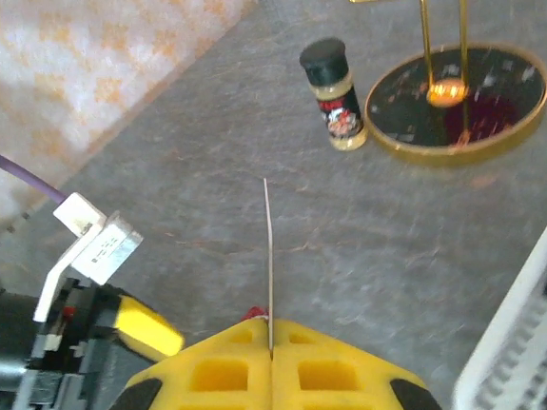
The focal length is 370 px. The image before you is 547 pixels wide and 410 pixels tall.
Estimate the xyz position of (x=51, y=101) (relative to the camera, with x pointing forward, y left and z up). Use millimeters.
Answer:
(616, 371, 174)

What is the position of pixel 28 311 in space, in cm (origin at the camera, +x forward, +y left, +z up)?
(22.7, 15.0, -6.5)

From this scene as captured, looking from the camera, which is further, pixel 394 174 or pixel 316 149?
pixel 316 149

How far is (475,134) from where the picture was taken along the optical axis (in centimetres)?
30.4

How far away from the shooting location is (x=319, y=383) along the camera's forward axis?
0.073 meters

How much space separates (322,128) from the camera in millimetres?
415

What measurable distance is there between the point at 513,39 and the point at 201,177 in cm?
37.4

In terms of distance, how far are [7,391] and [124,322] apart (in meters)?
0.084

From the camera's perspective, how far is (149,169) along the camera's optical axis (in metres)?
0.508

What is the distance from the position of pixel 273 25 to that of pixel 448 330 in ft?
1.868

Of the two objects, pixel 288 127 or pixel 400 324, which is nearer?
pixel 400 324

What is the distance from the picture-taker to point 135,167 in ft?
1.729

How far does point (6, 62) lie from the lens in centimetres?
55.8

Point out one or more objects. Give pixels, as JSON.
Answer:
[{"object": "card", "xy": [268, 249]}]

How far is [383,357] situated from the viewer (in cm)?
24.9

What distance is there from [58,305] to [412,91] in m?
0.351

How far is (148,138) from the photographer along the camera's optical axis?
1.855 ft
